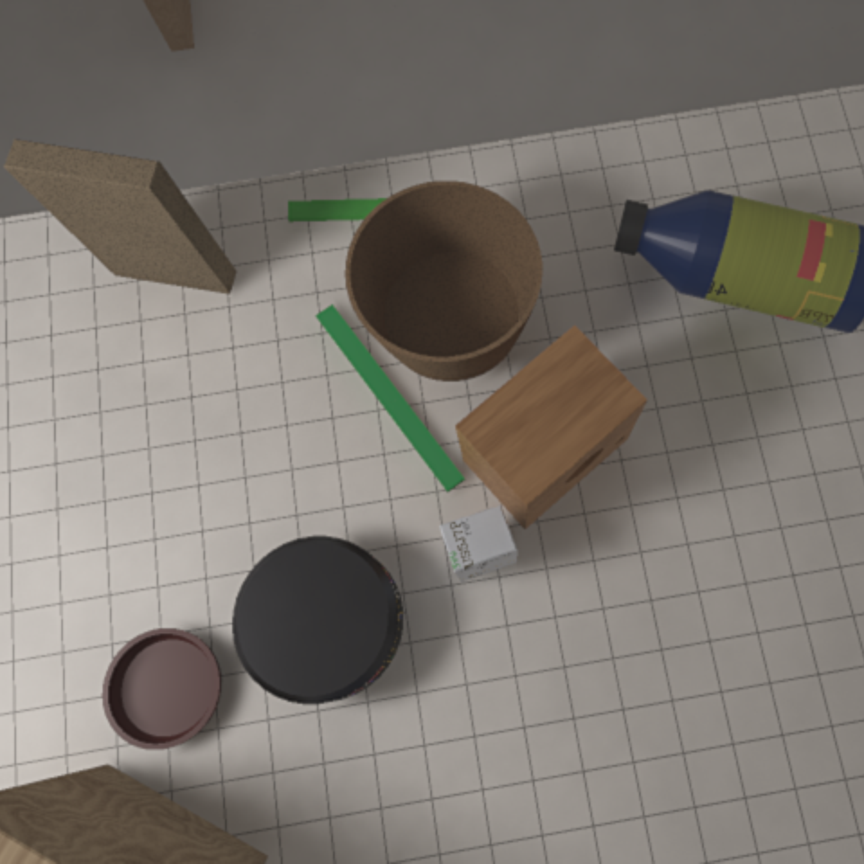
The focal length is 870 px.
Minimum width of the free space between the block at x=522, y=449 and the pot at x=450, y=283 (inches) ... 0.8 inches
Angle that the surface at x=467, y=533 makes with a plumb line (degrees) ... 90 degrees
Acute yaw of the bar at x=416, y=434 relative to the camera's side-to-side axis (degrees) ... 54 degrees
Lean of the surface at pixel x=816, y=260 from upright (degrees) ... 71 degrees
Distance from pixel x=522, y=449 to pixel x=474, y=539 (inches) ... 2.0 inches
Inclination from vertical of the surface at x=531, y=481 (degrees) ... 90 degrees
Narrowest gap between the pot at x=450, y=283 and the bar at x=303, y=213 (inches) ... 1.1 inches
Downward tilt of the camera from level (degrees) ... 74 degrees
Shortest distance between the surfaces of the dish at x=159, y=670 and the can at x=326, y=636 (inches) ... 0.7 inches
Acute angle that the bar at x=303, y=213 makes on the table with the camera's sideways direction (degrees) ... 0 degrees
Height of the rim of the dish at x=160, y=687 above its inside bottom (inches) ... 0.4 inches
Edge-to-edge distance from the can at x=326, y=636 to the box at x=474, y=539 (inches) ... 1.3 inches
